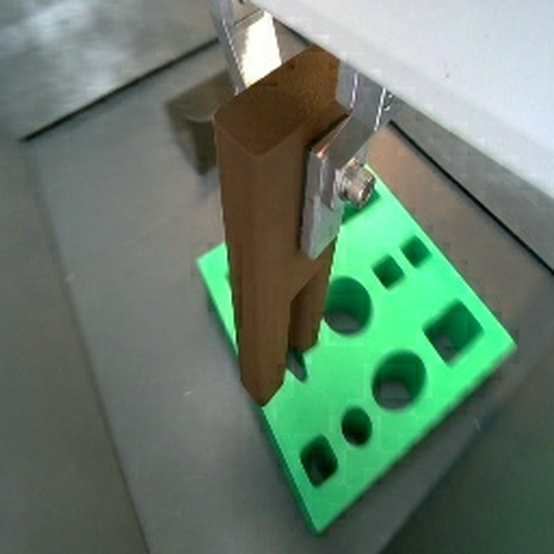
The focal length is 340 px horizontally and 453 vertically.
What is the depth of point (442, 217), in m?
0.45
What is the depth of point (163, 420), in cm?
34.7
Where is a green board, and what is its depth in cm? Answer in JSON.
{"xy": [405, 338], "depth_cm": 32.2}
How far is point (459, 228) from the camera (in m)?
0.44
